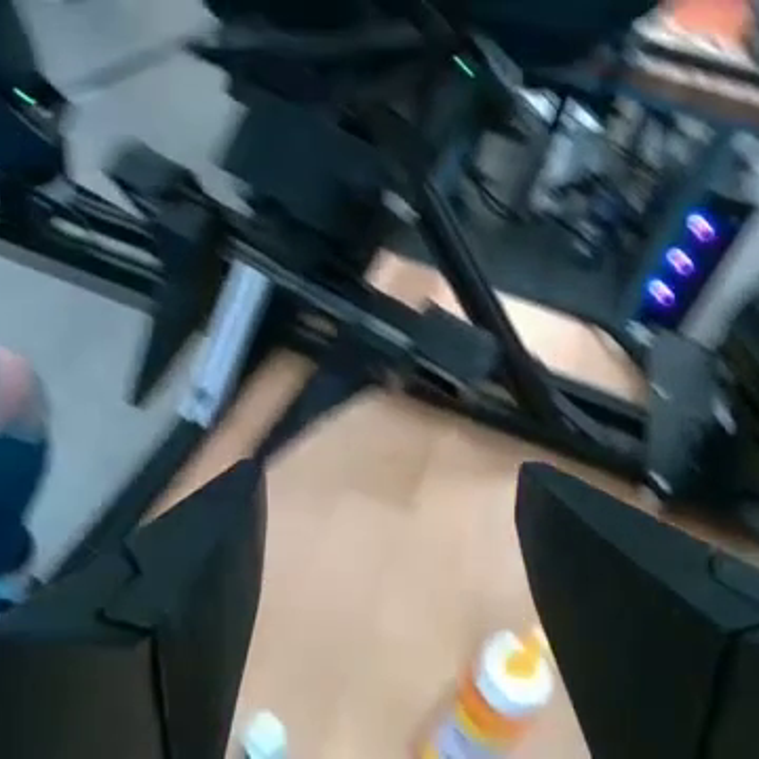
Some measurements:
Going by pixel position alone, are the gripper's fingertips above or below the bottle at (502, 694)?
above
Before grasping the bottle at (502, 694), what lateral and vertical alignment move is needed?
right by 0.058 metres; down by 0.161 metres
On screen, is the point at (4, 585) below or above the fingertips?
below
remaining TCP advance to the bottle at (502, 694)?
0.117 metres
